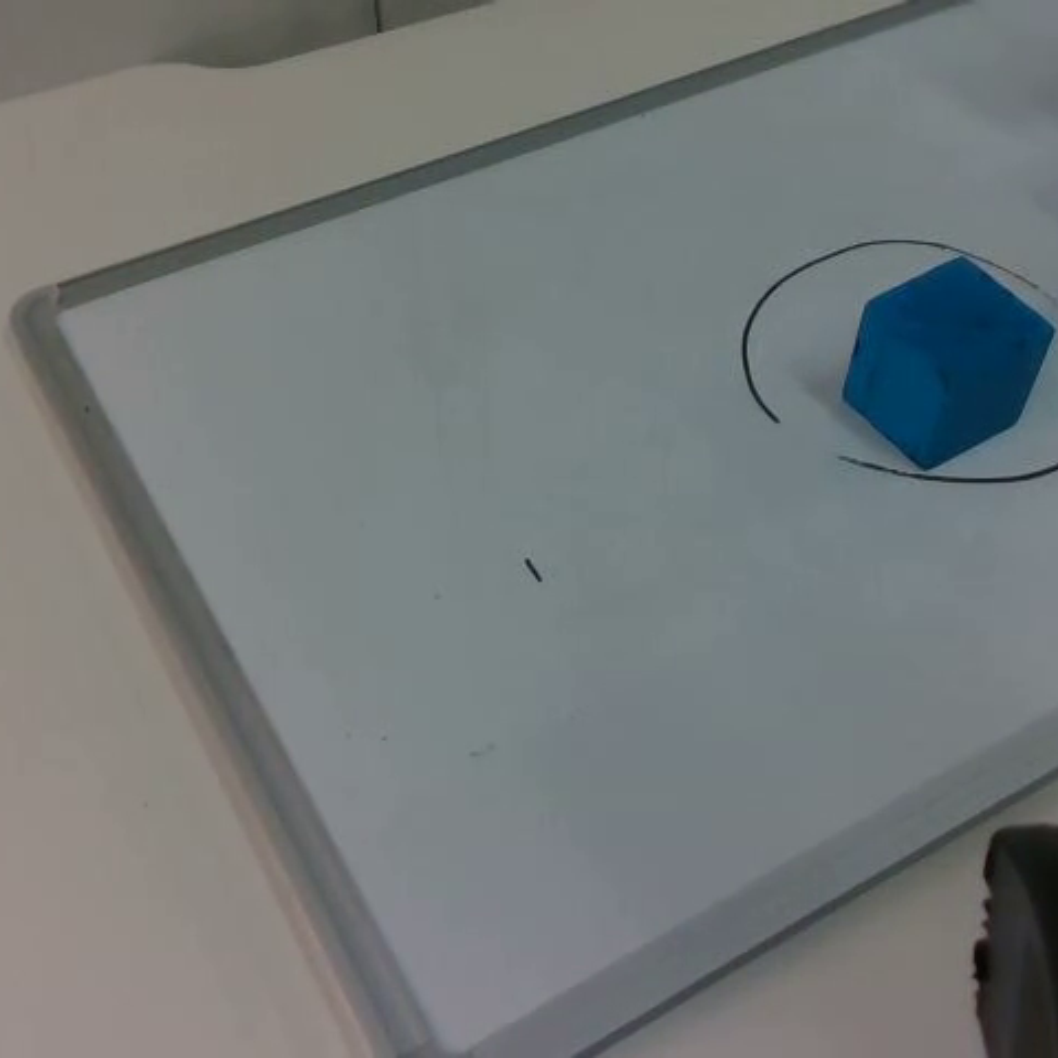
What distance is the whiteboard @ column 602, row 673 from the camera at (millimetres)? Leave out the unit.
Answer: 453
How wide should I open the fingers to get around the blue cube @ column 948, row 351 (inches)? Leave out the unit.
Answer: 2.9
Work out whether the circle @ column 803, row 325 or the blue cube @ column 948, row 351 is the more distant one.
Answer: circle
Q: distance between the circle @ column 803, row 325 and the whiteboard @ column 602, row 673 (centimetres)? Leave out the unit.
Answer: 19.8
